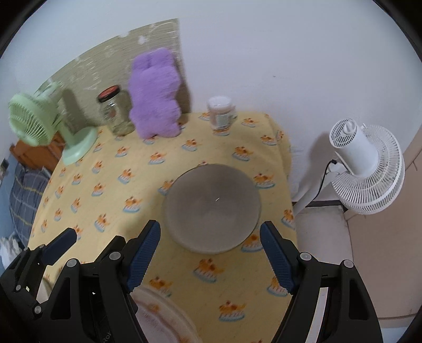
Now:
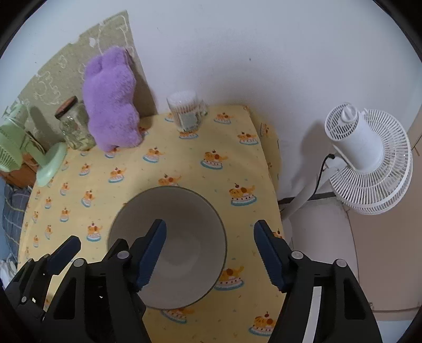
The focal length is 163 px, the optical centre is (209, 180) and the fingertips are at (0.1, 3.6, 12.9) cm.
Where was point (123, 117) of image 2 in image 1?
[169, 110]
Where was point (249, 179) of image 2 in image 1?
[269, 169]
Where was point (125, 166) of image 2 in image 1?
[166, 152]
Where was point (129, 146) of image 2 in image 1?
[168, 135]
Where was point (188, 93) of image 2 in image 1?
[225, 99]
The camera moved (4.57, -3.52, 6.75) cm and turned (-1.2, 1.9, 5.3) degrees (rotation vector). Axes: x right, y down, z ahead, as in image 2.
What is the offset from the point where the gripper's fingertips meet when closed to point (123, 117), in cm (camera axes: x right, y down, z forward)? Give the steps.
In image 1: (169, 110)
Lens distortion: too large to triangulate
Estimated depth: about 25.6 cm
Right of the camera: about -16.0 cm
Down from the camera: about -11.8 cm
Offset = (right, down, depth) - fingertips = (-16.0, -11.8, 25.6) - (0.1, 3.6, 12.9) = (-16.1, -15.4, 12.7) cm
Would closing now pinch that exact spot? no
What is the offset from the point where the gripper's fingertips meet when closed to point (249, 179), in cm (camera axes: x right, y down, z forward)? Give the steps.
In image 1: (269, 169)
Lens distortion: too large to triangulate
Estimated depth: about 24.6 cm
Right of the camera: about 6.1 cm
Down from the camera: about -0.3 cm
Offset = (right, down, depth) - fingertips = (6.1, -0.3, 24.6) - (0.1, 3.6, 12.9) = (6.0, -3.9, 11.7) cm
Would closing now pinch that exact spot? no
